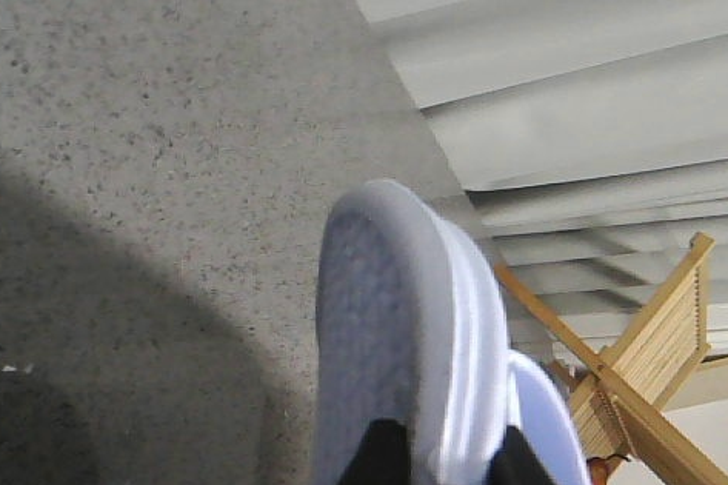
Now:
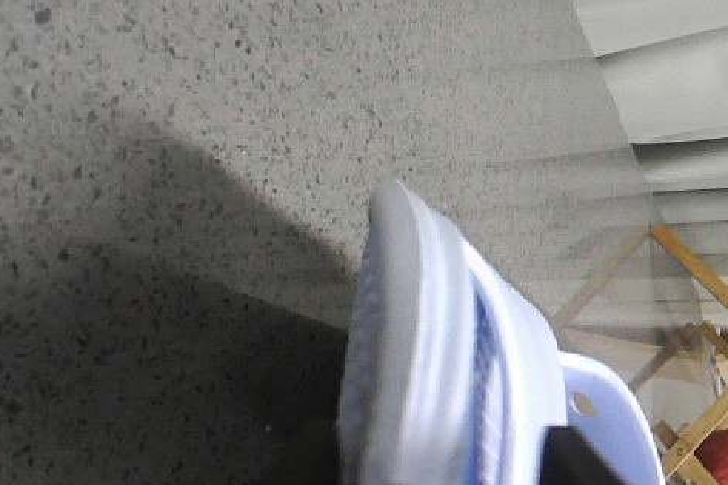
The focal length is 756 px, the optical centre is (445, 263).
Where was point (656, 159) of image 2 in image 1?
[490, 205]
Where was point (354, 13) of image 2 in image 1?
[141, 47]
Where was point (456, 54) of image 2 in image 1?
[258, 92]
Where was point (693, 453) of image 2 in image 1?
hidden
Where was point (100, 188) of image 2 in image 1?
out of view
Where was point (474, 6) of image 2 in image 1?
[279, 53]
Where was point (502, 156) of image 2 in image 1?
[313, 187]
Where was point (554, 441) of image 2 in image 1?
on the gripper
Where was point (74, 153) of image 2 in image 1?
out of view
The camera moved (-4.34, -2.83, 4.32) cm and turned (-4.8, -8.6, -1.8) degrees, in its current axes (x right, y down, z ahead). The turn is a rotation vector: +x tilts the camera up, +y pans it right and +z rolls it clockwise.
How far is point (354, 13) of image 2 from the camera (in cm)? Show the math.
In image 1: (141, 47)
Lens distortion: small
Corrected for the turn = (141, 47) rotated by (4.8, 8.6, 1.8) degrees = (267, -19)
Parallax in x = 267 - 354 = -87 px
Pixels from centre = 267 - 445 = -178 px
Depth = (focal length * move right - pixels from centre * move ahead) / parallax = (756 * (-4.34) - (-178) * 4.32) / (-87) = (-3281.04 - (-768.96)) / (-87) = -2512.08 / (-87) = 28.9 cm
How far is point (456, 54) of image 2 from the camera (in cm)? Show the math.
In image 1: (258, 92)
Lens distortion: small
Corrected for the turn = (258, 92) rotated by (4.8, 8.6, 1.8) degrees = (379, 25)
Parallax in x = 379 - 456 = -77 px
Pixels from centre = 379 - 445 = -66 px
Depth = (focal length * move right - pixels from centre * move ahead) / parallax = (756 * (-4.34) - (-66) * 4.32) / (-77) = (-3281.04 - (-285.12)) / (-77) = -2995.92 / (-77) = 38.9 cm
